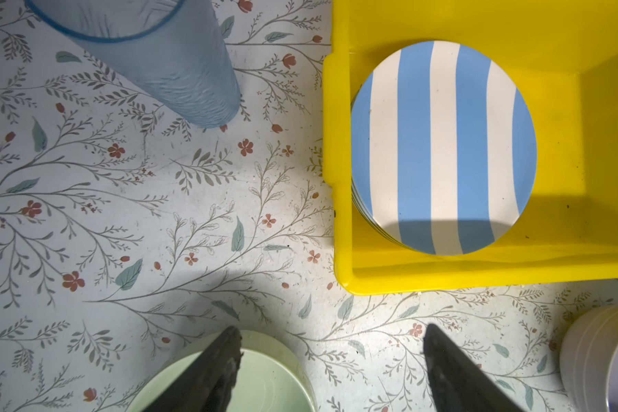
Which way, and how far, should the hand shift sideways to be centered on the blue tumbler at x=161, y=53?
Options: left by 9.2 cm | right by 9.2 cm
left by 9.2 cm
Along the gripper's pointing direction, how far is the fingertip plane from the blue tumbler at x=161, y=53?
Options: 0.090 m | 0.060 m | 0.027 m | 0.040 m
0.090 m
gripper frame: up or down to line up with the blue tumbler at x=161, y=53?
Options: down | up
up
